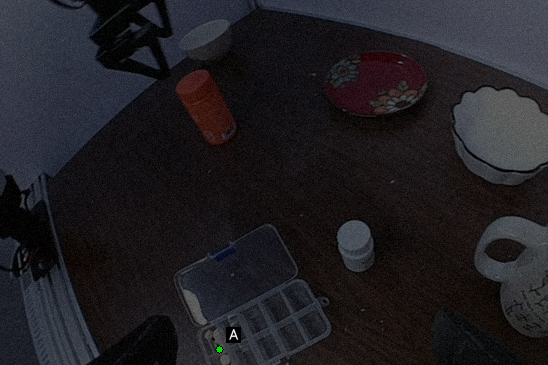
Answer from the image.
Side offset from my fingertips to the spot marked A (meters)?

0.084 left

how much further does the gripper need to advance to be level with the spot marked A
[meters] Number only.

0.118

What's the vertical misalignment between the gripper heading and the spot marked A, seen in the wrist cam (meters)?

0.194 down

